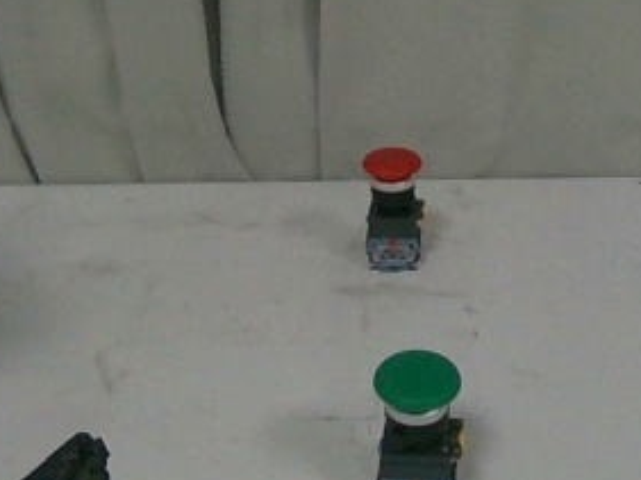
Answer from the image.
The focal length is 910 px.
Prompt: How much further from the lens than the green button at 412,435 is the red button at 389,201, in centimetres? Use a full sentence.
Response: From the viewpoint, the red button at 389,201 is farther than the green button at 412,435 by approximately 19.0 cm.

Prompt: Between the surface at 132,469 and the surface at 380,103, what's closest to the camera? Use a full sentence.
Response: Depth-wise, of the surface at 132,469 and the surface at 380,103, the nearer is the surface at 132,469.

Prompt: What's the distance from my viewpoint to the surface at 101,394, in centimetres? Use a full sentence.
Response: Measured from the camera, the surface at 101,394 is 51.7 cm away.

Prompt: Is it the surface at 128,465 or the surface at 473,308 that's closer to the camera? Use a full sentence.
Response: Out of the surface at 128,465 and the surface at 473,308, closest to the camera is the surface at 128,465.

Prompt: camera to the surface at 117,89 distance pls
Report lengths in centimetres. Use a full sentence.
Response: From the viewpoint of this photo, the surface at 117,89 is 67.9 cm away.

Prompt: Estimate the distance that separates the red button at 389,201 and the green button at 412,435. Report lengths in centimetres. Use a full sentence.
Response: The vector from the red button at 389,201 to the green button at 412,435 has a length of 21.9 cm.

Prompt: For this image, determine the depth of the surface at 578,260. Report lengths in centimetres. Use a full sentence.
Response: Measured from the camera, the surface at 578,260 is 60.0 cm away.

